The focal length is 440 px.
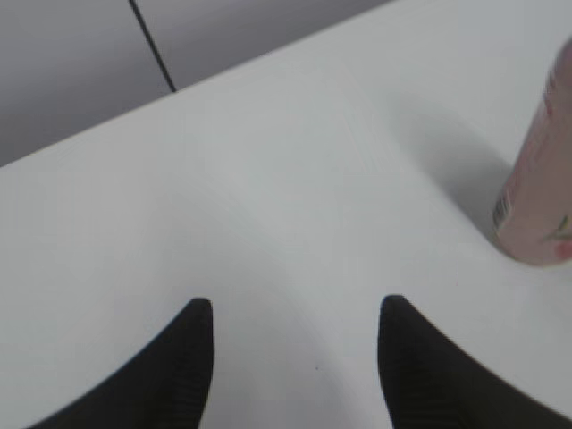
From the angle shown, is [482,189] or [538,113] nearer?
[538,113]

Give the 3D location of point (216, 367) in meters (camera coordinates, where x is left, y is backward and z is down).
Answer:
(0.046, -0.291, 0.110)

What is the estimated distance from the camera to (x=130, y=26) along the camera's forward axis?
0.50 metres

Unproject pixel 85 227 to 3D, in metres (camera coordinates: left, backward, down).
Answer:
(0.172, -0.379, 0.023)

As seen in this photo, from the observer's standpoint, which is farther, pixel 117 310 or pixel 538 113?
pixel 117 310

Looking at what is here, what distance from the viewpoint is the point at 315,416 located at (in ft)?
0.87

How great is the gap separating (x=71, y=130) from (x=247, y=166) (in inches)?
11.61

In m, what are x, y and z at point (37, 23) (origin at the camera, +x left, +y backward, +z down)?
(0.256, -0.458, -0.182)

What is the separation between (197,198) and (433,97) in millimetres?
227

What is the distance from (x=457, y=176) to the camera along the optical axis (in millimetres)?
344

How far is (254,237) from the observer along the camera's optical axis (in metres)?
0.34

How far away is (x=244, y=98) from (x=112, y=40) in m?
0.19

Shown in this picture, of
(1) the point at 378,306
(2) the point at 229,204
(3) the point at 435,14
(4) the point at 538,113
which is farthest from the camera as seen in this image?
(3) the point at 435,14

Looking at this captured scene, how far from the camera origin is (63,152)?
0.44 meters

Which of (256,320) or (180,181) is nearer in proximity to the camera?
(256,320)

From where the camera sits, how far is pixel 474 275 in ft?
0.97

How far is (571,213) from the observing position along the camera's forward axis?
250 millimetres

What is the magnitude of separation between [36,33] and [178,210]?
26.6cm

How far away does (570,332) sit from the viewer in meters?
0.27

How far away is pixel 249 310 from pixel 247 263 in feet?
0.12

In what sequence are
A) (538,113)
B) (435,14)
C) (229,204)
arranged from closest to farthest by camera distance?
(538,113) → (229,204) → (435,14)

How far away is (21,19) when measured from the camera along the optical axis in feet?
1.47

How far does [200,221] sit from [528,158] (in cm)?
23.9
